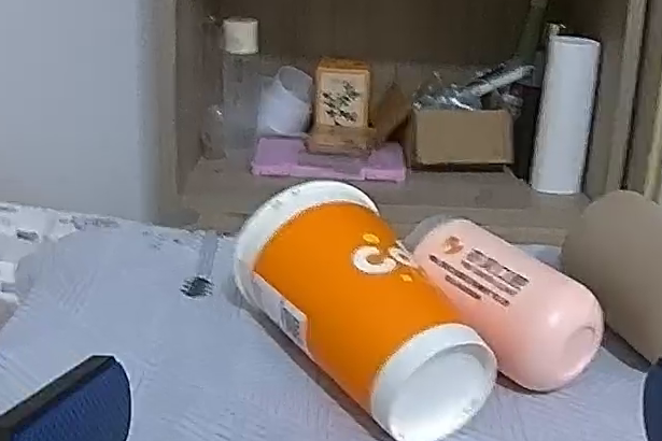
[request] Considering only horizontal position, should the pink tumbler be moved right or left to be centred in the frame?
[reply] Left.
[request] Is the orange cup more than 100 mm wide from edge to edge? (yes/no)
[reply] No.
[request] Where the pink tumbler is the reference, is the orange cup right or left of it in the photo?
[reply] Left.
